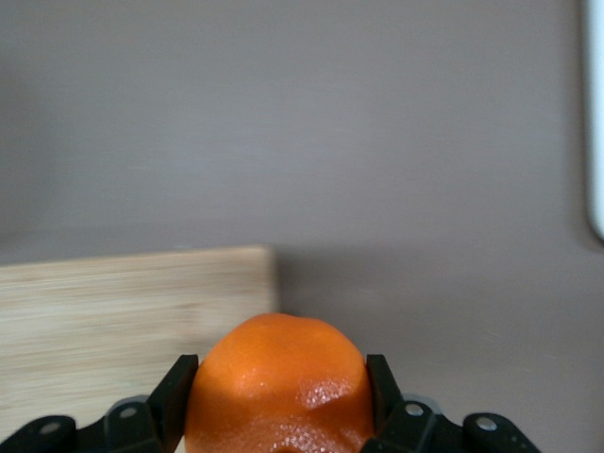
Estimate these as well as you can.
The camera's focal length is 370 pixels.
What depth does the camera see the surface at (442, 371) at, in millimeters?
280 mm
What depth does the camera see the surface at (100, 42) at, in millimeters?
241 mm
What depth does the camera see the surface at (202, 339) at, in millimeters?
245 mm
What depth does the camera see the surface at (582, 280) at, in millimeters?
289 mm
